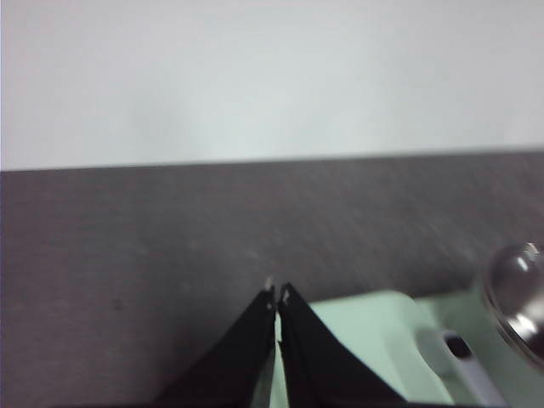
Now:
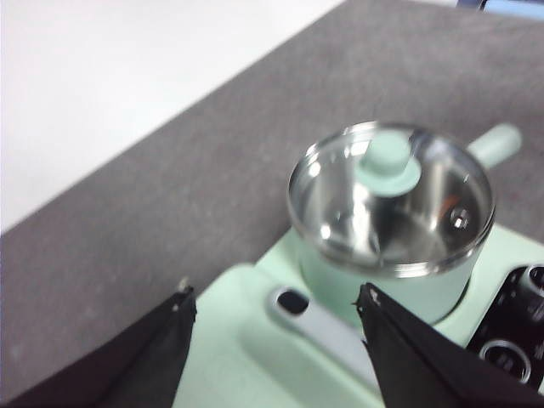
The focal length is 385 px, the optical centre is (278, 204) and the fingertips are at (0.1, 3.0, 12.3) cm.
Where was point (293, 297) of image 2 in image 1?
[460, 344]
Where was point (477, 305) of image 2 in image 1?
out of view
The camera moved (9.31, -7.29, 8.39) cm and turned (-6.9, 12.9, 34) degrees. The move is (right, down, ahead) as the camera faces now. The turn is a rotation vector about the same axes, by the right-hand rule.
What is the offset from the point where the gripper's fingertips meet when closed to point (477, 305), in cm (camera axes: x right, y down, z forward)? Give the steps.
In image 1: out of view, so can't triangulate
Depth ≈ 32.5 cm
Right of the camera ≈ 16.6 cm
Down from the camera ≈ 8.5 cm
Offset = (right, down, depth) - fingertips = (16.6, 8.5, 32.5) - (0.1, 3.0, 12.3) = (16.5, 5.5, 20.2) cm
Is that point where the fingertips would close? no
